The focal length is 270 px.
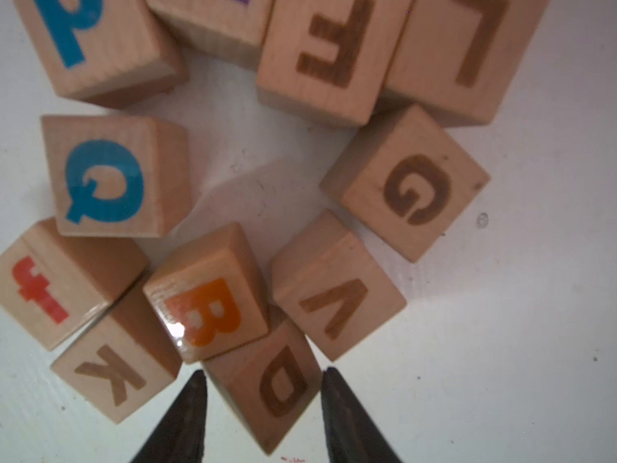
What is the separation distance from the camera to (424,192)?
8.1cm

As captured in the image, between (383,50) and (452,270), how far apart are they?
0.09 meters

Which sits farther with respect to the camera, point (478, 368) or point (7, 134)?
point (478, 368)

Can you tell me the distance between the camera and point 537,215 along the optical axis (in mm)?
124

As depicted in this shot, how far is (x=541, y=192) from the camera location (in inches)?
4.80

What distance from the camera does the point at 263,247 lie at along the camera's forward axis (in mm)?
106

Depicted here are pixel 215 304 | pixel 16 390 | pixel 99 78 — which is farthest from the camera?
pixel 16 390

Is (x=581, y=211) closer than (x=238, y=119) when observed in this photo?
No

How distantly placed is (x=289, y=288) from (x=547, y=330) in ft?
0.43

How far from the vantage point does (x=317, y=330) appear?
0.09 metres

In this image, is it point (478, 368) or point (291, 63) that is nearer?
point (291, 63)

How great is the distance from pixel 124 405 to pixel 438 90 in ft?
0.43

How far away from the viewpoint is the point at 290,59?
0.07 metres

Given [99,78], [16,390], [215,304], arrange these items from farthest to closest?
[16,390]
[215,304]
[99,78]

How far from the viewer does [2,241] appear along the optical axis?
0.303 ft

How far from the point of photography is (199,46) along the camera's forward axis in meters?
0.08

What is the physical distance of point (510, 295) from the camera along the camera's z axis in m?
0.13

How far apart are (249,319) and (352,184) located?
1.94 inches

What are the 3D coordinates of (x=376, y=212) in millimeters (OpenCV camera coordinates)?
(18, -5, 81)

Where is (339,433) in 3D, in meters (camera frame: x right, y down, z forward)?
(0.008, 0.052, 0.078)

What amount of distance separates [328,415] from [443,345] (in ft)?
0.23

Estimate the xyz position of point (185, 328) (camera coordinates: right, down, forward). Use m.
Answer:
(-0.039, 0.029, 0.082)

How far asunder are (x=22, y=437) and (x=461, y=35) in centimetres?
23.3
